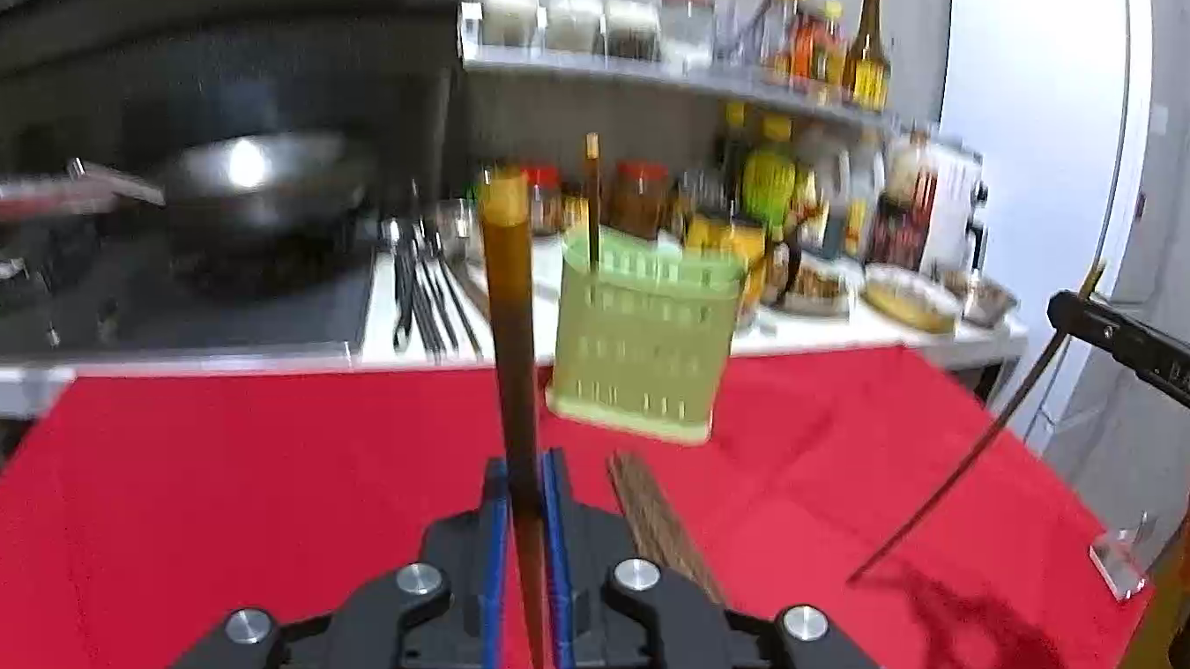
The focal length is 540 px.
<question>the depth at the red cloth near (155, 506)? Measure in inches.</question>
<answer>around 11.9 in</answer>
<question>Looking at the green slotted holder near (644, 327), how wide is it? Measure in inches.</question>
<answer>around 5.2 in</answer>
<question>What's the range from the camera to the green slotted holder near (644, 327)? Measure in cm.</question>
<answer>around 39.1 cm</answer>
